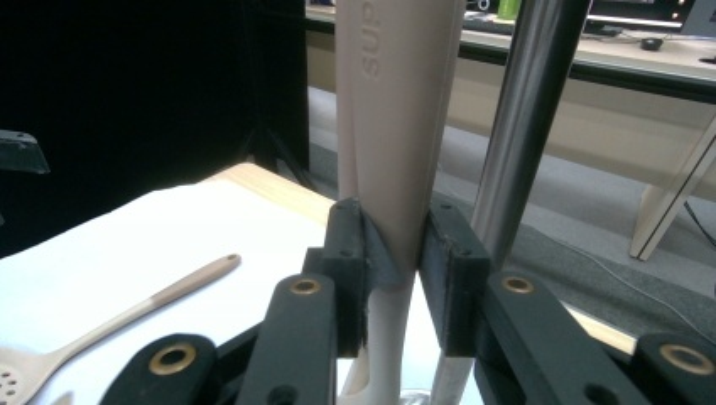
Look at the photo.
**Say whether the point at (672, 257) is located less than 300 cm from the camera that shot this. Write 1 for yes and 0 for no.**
1

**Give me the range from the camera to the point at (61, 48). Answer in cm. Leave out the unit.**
104

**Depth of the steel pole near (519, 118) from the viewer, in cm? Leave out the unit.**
12

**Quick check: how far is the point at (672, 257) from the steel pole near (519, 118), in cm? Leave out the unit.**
188

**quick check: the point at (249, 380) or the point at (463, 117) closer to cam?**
point at (249, 380)

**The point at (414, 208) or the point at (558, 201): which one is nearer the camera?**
point at (414, 208)

